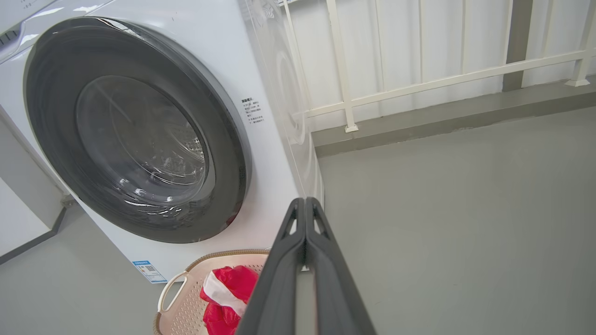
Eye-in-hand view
Out of the spot at pixel (551, 275) and the spot at pixel (154, 283), closest to the camera is the spot at pixel (551, 275).
The distance of the spot at pixel (154, 283) from the spot at pixel (155, 207) is about 368 mm.
The distance between the lens and the spot at pixel (94, 228) is 1400 mm.
Going straight from the spot at pixel (212, 197) to the spot at pixel (94, 228) covers 1414 mm.
In this image, the depth of the spot at pixel (212, 197) is roughly 526 mm.
In this image, the depth of the spot at pixel (155, 207) is roughly 589 mm.
